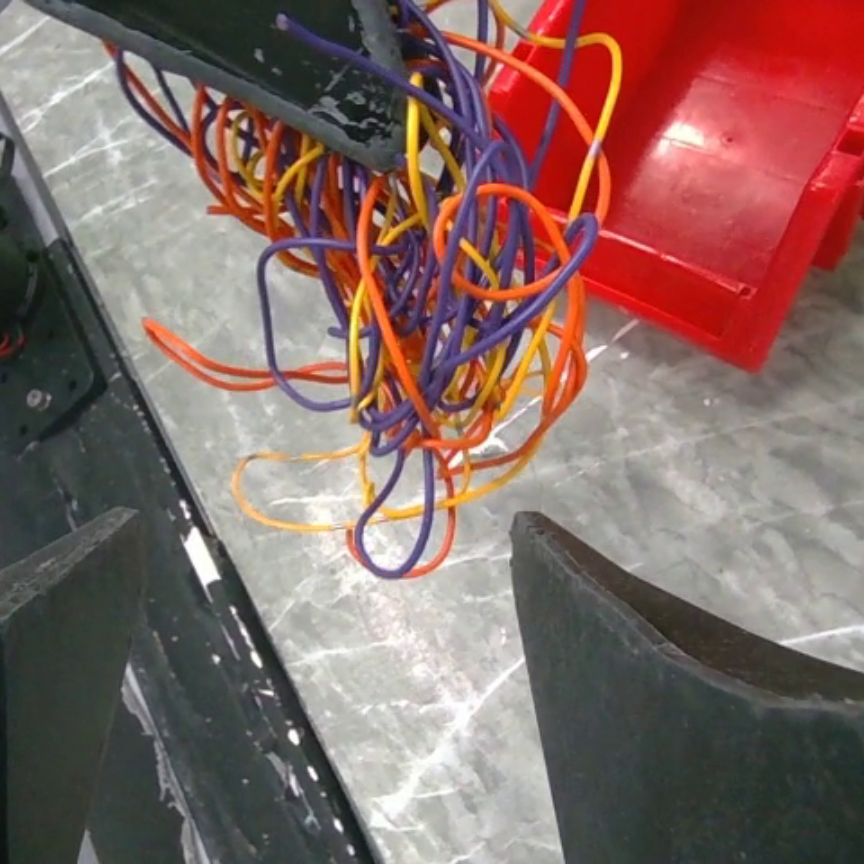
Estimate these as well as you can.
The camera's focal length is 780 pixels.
Prompt: Is the red plastic bin at <767, 81>'s pixel x-coordinate greater than half the image width?
Response: yes

Prompt: If the red plastic bin at <767, 81> slid sideways at a constant speed, which way, right or left, would get it out of the photo sooner?
Response: right

